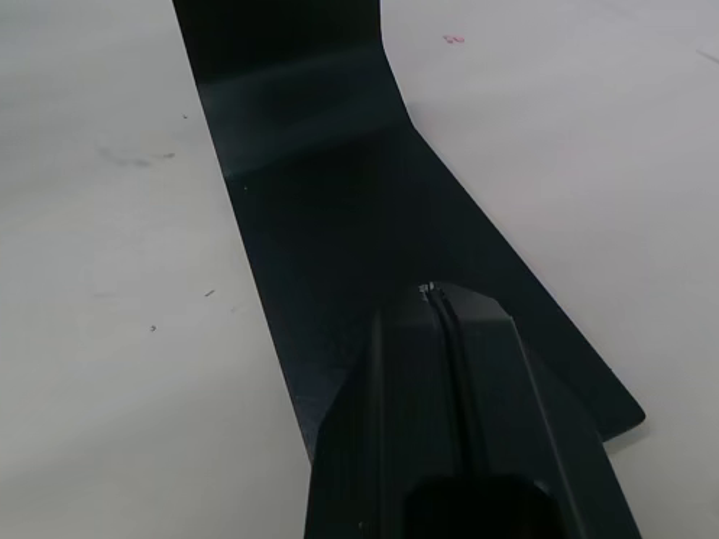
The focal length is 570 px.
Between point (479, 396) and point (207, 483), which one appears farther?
point (207, 483)

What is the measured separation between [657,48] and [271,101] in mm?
133

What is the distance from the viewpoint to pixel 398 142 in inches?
5.73

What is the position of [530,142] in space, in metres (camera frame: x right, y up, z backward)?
(0.047, 0.035, -0.155)

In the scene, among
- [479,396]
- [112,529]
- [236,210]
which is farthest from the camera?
[236,210]

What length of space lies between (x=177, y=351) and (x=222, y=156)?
49 mm

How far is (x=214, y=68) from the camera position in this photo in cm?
13.6

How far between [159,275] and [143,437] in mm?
40

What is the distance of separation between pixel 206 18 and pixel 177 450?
3.64 inches

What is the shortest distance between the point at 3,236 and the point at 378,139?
98mm

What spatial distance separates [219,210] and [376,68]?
5.6 centimetres

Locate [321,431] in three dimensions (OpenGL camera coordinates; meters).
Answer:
(-0.005, -0.022, -0.078)

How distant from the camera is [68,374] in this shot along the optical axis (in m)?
0.12

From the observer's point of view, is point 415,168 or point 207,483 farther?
point 415,168

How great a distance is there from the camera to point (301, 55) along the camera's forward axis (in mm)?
142

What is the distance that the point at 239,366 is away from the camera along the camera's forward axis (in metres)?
0.12

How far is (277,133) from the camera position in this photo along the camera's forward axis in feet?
0.46

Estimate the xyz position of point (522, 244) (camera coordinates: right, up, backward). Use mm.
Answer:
(38, 6, -132)

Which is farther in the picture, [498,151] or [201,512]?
[498,151]

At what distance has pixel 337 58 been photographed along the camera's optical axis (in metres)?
0.15

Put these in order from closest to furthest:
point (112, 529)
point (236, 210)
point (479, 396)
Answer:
point (479, 396), point (112, 529), point (236, 210)

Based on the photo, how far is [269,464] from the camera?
0.336 feet

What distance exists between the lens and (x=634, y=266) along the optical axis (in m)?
0.13
